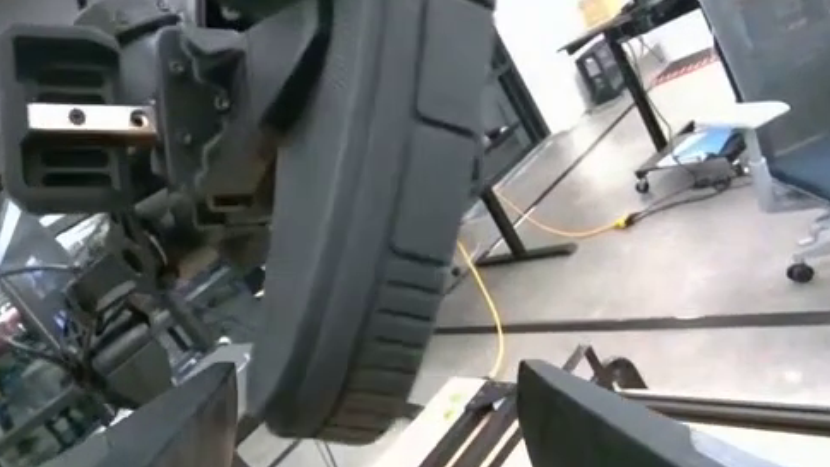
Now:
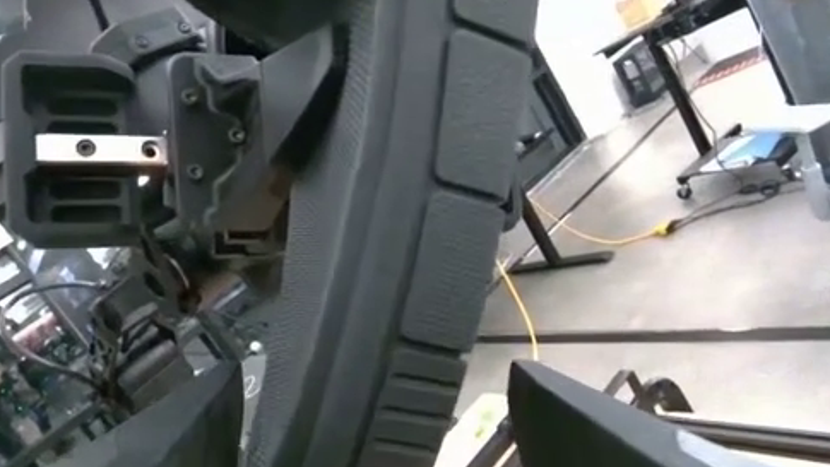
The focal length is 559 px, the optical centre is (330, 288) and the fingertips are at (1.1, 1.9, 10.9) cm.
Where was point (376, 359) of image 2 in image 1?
[372, 273]
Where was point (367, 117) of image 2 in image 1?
[359, 66]
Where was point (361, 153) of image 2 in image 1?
[354, 98]
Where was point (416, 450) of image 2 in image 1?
[399, 375]
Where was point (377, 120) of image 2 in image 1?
[368, 69]
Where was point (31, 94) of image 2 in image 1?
[22, 66]
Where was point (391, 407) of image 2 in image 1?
[385, 310]
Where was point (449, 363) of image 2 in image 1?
[433, 272]
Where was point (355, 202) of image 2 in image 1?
[349, 140]
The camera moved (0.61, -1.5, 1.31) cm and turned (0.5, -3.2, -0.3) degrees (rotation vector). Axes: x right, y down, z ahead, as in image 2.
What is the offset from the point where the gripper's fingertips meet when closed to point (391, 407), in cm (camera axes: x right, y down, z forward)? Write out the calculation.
Match in image 1: (385, 310)
Lens distortion: small
Without the rotation = (385, 310) rotated by (-0.5, 3.2, 0.3) degrees = (417, 315)
Parallax in y = 315 - 407 = -92 px
Pixels from centre = 315 - 288 = 27 px
Depth = (focal length × move down - pixels from centre × move ahead) / parallax = (559 × (-1.5) - 27 × 1.31) / (-92) = (-838.5 - 35.37) / (-92) = -873.87 / (-92) = 9.5 cm
Right of the camera = (x - centre x) × depth / focal length = (391 - 330) × 9.5 / 559 = 1.0 cm
Down from the camera = (y - centre y) × depth / focal length = (407 - 288) × 9.5 / 559 = 2.0 cm
From the fingertips = (right, down, depth) - fingertips = (1.0, 2.0, 9.5) - (1.1, 1.9, 10.9) = (-0.1, 0.1, -1.4) cm
Is that point where the fingertips would close? yes
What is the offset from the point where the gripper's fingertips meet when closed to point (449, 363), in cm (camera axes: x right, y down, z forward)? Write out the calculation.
Match in image 1: (433, 272)
Lens distortion: small
Without the rotation = (433, 272) rotated by (-0.5, 3.2, 0.3) degrees = (466, 277)
Parallax in y = 277 - 363 = -86 px
Pixels from centre = 277 - 288 = -11 px
Depth = (focal length × move down - pixels from centre × move ahead) / parallax = (559 × (-1.5) - (-11) × 1.31) / (-86) = (-838.5 - (-14.41)) / (-86) = -824.09 / (-86) = 9.6 cm
Right of the camera = (x - centre x) × depth / focal length = (449 - 330) × 9.6 / 559 = 2.0 cm
Down from the camera = (y - centre y) × depth / focal length = (363 - 288) × 9.6 / 559 = 1.3 cm
From the fingertips = (right, down, depth) - fingertips = (2.0, 1.3, 9.6) - (1.1, 1.9, 10.9) = (0.9, -0.6, -1.3) cm
Is that point where the fingertips would close? yes
